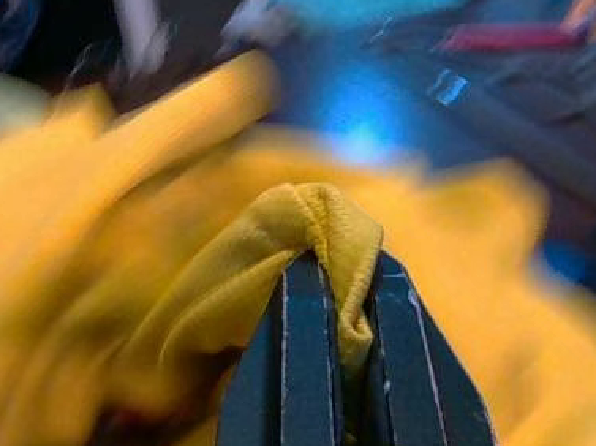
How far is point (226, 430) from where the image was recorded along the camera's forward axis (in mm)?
72

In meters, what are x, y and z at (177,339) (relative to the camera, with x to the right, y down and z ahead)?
(-0.021, 0.020, 0.115)

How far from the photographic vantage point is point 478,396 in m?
0.077

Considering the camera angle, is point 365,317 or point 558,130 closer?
point 365,317

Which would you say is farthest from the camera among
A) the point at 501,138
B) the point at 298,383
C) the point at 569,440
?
the point at 501,138

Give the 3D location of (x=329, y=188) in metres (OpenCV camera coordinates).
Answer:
(0.005, -0.005, 0.103)

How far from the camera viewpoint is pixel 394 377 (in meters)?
0.077

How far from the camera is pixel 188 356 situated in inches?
4.63

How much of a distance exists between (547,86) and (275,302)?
0.520 meters

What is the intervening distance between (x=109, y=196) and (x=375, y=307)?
7.7cm

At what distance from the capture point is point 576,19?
0.656m

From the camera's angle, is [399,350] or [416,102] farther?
[416,102]

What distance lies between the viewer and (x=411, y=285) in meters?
0.092

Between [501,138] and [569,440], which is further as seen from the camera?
[501,138]

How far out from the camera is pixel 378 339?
0.271 ft

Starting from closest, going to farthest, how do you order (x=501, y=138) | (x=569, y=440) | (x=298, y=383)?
1. (x=298, y=383)
2. (x=569, y=440)
3. (x=501, y=138)

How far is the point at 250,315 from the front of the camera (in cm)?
10.6

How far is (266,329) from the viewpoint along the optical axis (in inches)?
3.27

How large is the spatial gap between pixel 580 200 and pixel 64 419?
0.360 m

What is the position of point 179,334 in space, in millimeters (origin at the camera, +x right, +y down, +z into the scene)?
(-21, 19, 115)

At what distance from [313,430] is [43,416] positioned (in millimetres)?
80

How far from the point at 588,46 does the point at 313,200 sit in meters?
0.596
